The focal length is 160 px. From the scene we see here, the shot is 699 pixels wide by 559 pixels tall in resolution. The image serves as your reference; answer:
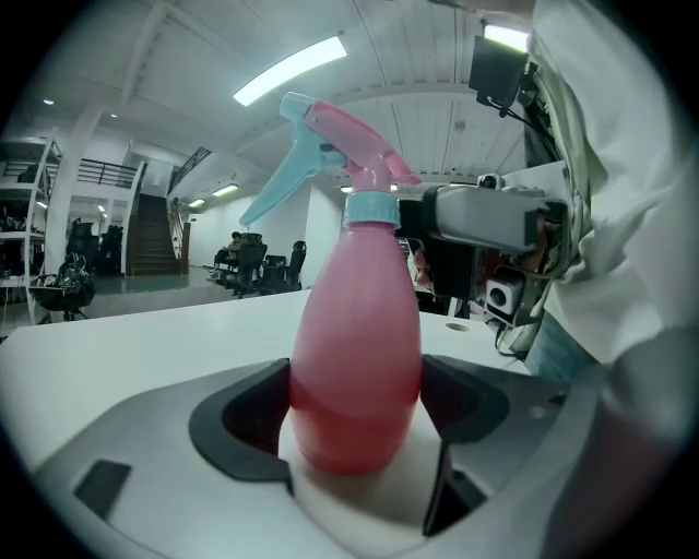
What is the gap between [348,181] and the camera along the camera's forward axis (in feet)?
10.951

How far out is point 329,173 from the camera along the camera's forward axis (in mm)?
3034
